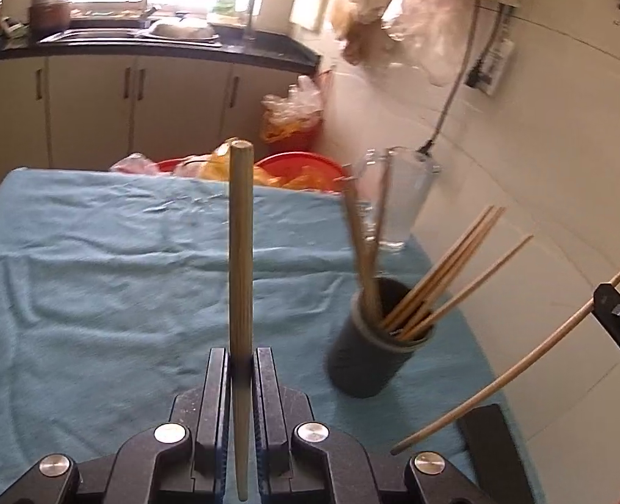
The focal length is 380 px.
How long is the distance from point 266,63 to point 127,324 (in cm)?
127.7

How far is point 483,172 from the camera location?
646 millimetres

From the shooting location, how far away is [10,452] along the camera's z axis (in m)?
0.196

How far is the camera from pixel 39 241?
1.244 ft

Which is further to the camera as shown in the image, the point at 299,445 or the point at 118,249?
the point at 118,249

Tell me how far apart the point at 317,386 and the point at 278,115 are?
110.4cm

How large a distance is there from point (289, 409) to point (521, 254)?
594 mm

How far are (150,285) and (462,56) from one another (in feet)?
2.311

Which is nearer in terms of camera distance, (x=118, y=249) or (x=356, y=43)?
(x=118, y=249)

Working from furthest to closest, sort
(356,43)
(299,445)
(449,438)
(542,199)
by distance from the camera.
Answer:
(356,43), (542,199), (449,438), (299,445)

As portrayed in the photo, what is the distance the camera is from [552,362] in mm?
474

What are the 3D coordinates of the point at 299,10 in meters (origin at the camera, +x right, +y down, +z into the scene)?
(0.003, -1.109, 1.471)

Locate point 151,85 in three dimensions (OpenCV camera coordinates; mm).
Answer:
(-584, -652, 1251)

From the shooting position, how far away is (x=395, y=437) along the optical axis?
341mm

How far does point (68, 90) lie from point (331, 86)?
101.5 centimetres

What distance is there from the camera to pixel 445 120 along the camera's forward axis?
73.5 cm

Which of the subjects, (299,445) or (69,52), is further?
(69,52)

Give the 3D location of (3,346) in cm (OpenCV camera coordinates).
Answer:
(-28.9, 9.2, 26.2)

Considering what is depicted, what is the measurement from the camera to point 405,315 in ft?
1.171

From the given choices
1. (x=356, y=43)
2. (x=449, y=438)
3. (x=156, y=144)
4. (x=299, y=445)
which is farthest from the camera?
(x=156, y=144)

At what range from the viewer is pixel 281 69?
53.47 inches

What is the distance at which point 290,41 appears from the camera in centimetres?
167.6

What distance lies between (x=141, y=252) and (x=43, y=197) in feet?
0.657
